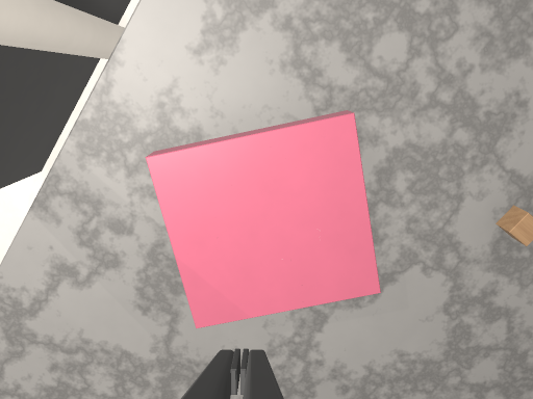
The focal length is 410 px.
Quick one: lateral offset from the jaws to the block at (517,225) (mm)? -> 287 mm right
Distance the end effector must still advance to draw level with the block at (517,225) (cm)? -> approximately 30.3 cm
